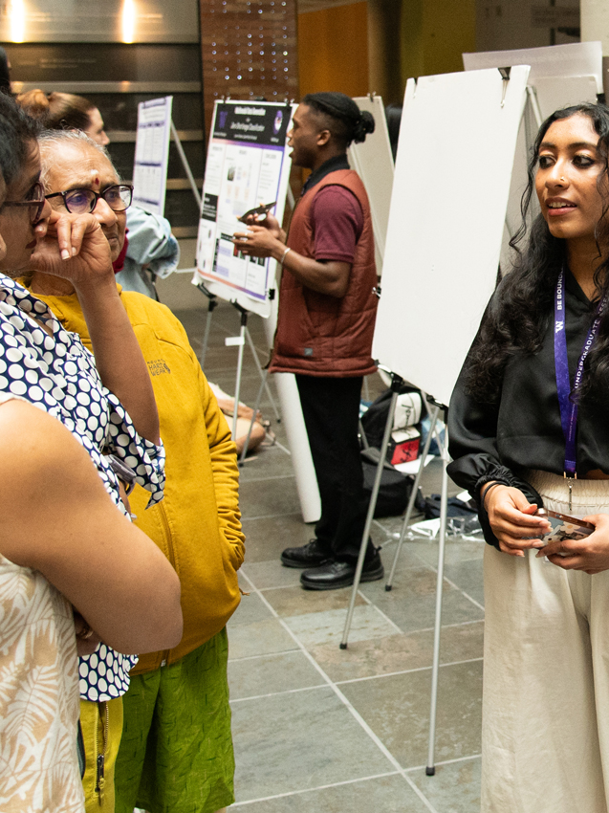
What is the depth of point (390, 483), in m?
5.035
